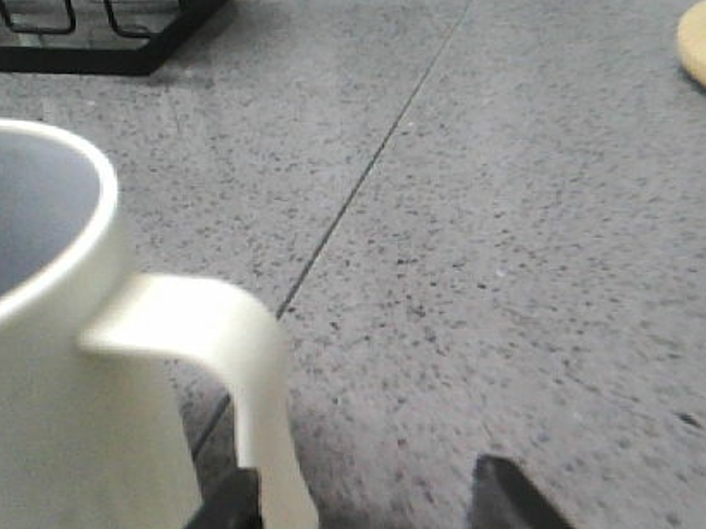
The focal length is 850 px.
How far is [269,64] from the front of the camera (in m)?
0.442

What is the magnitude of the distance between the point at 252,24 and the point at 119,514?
391 mm

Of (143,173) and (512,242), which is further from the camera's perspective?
(143,173)

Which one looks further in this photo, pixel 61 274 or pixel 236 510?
pixel 61 274

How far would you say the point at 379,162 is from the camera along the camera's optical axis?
1.129 feet

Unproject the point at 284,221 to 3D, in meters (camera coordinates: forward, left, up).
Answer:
(0.313, 0.025, 0.016)

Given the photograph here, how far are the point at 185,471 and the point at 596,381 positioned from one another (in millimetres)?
118

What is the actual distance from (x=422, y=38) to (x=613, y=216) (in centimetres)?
19.5

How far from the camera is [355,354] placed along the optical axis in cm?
24.8

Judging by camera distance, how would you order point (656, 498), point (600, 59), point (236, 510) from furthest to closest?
1. point (600, 59)
2. point (656, 498)
3. point (236, 510)

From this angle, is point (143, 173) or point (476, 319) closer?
point (476, 319)

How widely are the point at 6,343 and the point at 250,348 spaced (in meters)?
0.033

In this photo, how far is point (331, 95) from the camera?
40.2 centimetres

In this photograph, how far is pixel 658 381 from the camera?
227 mm

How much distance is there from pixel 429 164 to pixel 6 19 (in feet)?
1.006

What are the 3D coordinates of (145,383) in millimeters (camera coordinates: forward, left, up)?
(140, 34, -20)

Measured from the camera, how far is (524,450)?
0.694 ft

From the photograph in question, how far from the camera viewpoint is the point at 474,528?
4.21 inches

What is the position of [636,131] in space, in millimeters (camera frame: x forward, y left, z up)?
(346, -115, 54)

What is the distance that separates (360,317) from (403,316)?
0.013 m

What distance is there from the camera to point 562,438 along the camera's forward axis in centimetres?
21.4

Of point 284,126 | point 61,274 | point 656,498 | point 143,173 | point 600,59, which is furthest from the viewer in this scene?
point 600,59

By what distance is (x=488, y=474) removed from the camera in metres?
0.106
